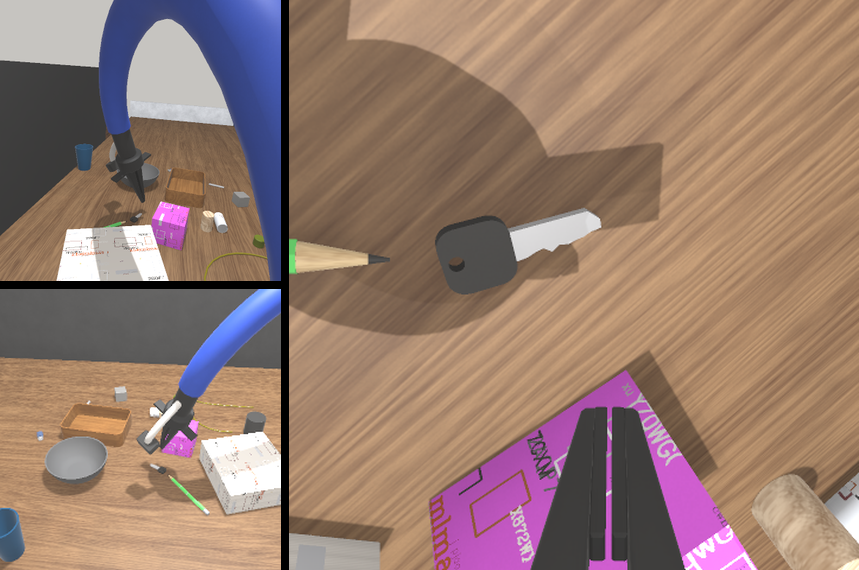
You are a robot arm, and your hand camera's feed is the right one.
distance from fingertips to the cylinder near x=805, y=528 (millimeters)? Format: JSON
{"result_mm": 154}
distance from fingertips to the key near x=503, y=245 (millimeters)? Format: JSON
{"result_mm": 55}
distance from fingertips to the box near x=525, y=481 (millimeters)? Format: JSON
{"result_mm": 67}
